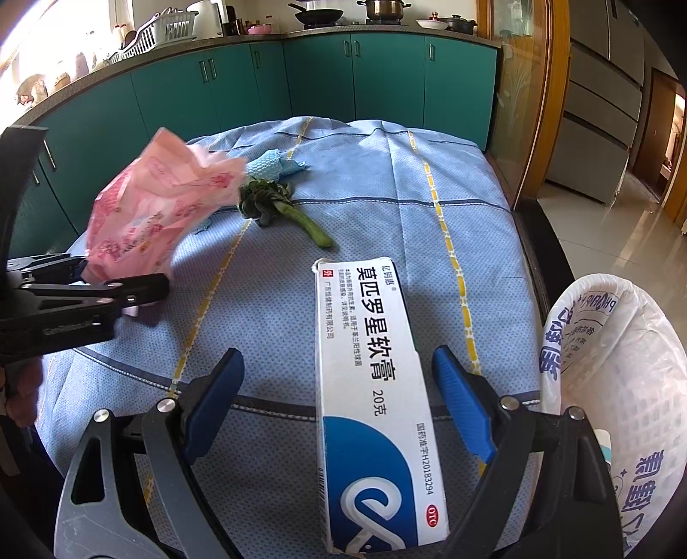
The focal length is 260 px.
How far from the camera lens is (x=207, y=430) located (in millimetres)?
71

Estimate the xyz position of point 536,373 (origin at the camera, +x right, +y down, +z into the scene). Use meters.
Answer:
(0.107, 0.051, 0.108)

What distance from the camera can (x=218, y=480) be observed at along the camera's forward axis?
0.275 feet

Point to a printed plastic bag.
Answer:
(618, 387)

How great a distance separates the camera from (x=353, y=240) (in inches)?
7.07

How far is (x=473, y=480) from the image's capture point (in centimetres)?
7.8

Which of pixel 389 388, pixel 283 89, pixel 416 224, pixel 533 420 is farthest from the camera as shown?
pixel 283 89

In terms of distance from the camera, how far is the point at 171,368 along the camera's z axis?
122 millimetres

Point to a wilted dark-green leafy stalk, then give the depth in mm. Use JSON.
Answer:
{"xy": [284, 211], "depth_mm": 188}

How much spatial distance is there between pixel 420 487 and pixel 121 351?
7.37 inches

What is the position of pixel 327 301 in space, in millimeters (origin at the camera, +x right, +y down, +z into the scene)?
(-6, 10, 118)

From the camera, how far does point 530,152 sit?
0.78 meters

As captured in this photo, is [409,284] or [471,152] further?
[471,152]

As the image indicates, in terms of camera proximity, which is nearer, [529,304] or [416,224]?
[529,304]

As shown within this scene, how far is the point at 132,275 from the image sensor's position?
0.446ft

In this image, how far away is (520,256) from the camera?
161 millimetres

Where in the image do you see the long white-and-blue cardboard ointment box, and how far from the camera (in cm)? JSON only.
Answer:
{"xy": [374, 387], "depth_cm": 9.2}

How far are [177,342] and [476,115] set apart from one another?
5.648 ft

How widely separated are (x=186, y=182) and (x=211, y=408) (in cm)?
12.9

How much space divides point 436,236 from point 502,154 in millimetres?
1373
